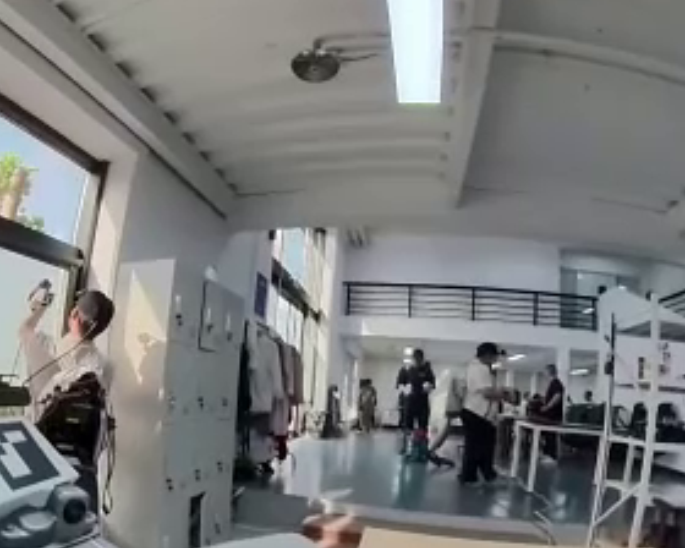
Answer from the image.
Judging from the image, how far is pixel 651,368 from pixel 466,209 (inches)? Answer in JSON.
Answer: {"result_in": 69.5}
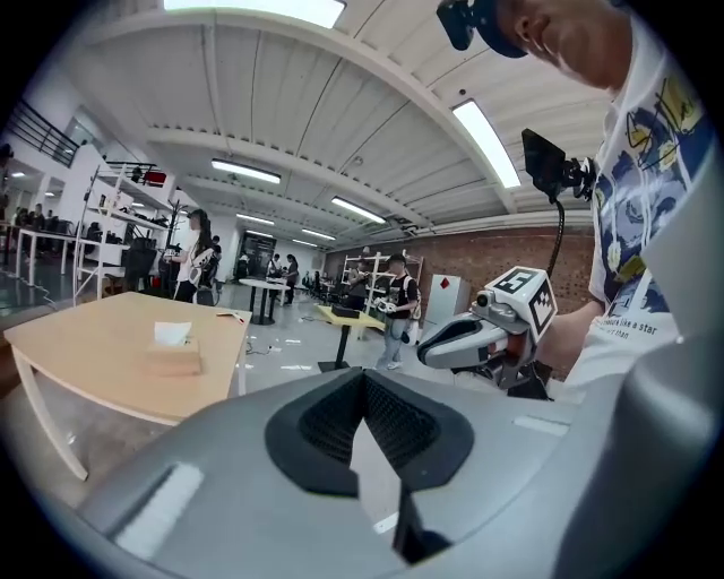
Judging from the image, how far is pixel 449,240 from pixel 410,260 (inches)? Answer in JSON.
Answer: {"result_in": 38.1}
